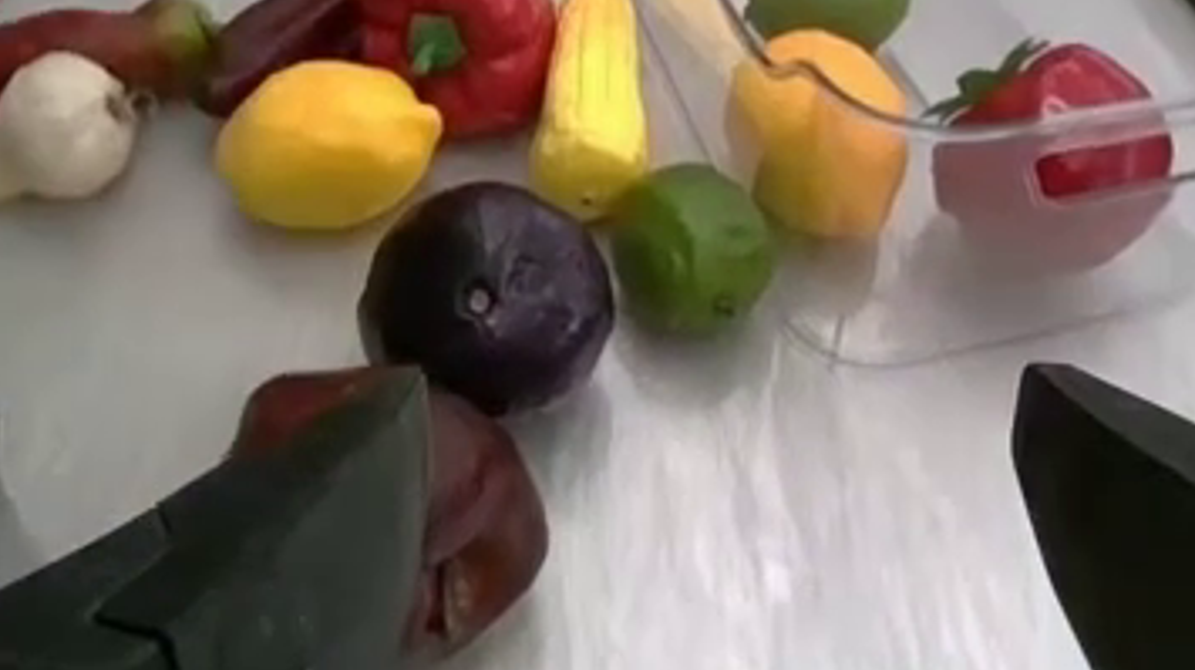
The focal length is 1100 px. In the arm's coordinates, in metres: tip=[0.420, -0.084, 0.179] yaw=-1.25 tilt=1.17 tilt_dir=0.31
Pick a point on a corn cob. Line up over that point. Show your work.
Corn cob: at (594, 89)
Where the gripper would land: below the picture
Error right in the picture ≈ -0.014 m
Error up in the picture ≈ 0.230 m
Picture right, in the arm's axes = (cos(yaw), sin(yaw)) = (cos(-1.25), sin(-1.25)) = (0.315, -0.949)
Picture up, in the arm's axes = (-sin(yaw), cos(yaw)) = (0.949, 0.315)
Move = error right * picture right + error up * picture up = -0.014 * (0.315, -0.949) + 0.230 * (0.949, 0.315) = (0.214, 0.086) m
New position = tip + move = (0.420, -0.084) + (0.214, 0.086) = (0.634, 0.002) m
Distance to move = sqrt(0.214^2 + 0.086^2) = 0.231 m
Lined up to begin with (within 0.02 m)? 0.231 >= 0.02, so no
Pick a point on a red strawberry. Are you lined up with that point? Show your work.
Red strawberry: at (1048, 132)
Where the gripper would land: below the picture
Error right in the picture ≈ 0.092 m
Error up in the picture ≈ 0.135 m
Picture right, in the arm's axes = (cos(yaw), sin(yaw)) = (cos(-1.25), sin(-1.25)) = (0.315, -0.949)
Picture up, in the arm's axes = (-sin(yaw), cos(yaw)) = (0.949, 0.315)
Move = error right * picture right + error up * picture up = 0.092 * (0.315, -0.949) + 0.135 * (0.949, 0.315) = (0.157, -0.045) m
New position = tip + move = (0.420, -0.084) + (0.157, -0.045) = (0.577, -0.129) m
Distance to move = sqrt(0.157^2 + (-0.045)^2) = 0.163 m
Lined up (within 0.02 m)? 0.163 >= 0.02, so no
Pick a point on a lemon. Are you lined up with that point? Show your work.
Lemon: at (331, 146)
Where the gripper would land: below the picture
Error right in the picture ≈ -0.096 m
Error up in the picture ≈ 0.199 m
Picture right, in the arm's axes = (cos(yaw), sin(yaw)) = (cos(-1.25), sin(-1.25)) = (0.315, -0.949)
Picture up, in the arm's axes = (-sin(yaw), cos(yaw)) = (0.949, 0.315)
Move = error right * picture right + error up * picture up = -0.096 * (0.315, -0.949) + 0.199 * (0.949, 0.315) = (0.159, 0.154) m
New position = tip + move = (0.420, -0.084) + (0.159, 0.154) = (0.579, 0.070) m
Distance to move = sqrt(0.159^2 + 0.154^2) = 0.221 m
Lined up (within 0.02 m)? 0.221 >= 0.02, so no
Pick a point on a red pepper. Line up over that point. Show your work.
Red pepper: at (449, 1)
Where the gripper would land: below the picture
Error right in the picture ≈ -0.065 m
Error up in the picture ≈ 0.264 m
Picture right, in the arm's axes = (cos(yaw), sin(yaw)) = (cos(-1.25), sin(-1.25)) = (0.315, -0.949)
Picture up, in the arm's axes = (-sin(yaw), cos(yaw)) = (0.949, 0.315)
Move = error right * picture right + error up * picture up = -0.065 * (0.315, -0.949) + 0.264 * (0.949, 0.315) = (0.230, 0.145) m
New position = tip + move = (0.420, -0.084) + (0.230, 0.145) = (0.650, 0.061) m
Distance to move = sqrt(0.230^2 + 0.145^2) = 0.272 m
Lined up to begin with (within 0.02 m)? 0.272 >= 0.02, so no
